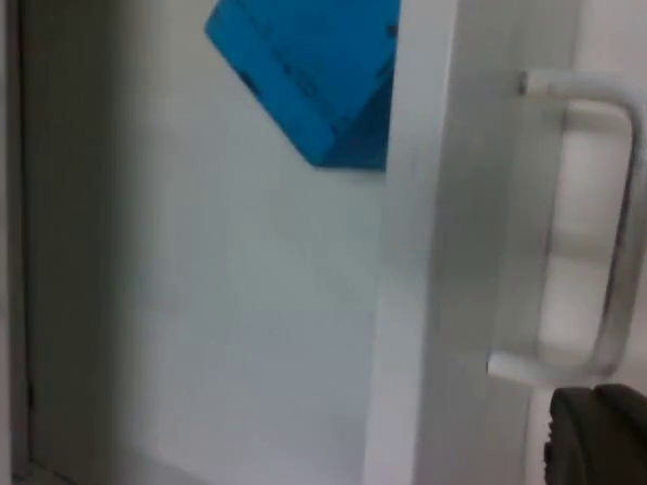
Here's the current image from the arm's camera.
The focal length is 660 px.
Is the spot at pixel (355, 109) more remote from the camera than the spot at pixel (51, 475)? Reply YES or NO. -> NO.
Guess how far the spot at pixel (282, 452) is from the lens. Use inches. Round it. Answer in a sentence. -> As far as I can tell, the spot at pixel (282, 452) is 10 inches from the camera.
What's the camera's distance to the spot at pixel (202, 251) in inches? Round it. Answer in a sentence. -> In camera coordinates, the spot at pixel (202, 251) has a depth of 11 inches.
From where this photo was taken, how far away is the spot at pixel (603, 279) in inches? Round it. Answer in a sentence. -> Measured from the camera, the spot at pixel (603, 279) is 7 inches away.
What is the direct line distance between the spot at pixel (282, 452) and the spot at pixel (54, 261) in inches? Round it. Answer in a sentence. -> A string stretched from the spot at pixel (282, 452) to the spot at pixel (54, 261) would measure 7 inches.
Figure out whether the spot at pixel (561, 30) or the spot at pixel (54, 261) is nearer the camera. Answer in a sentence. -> Of the spot at pixel (54, 261) and the spot at pixel (561, 30), the shallower in depth is the spot at pixel (561, 30).
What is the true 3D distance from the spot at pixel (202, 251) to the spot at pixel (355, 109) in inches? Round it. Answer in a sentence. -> The distance of the spot at pixel (202, 251) from the spot at pixel (355, 109) is about 5 inches.
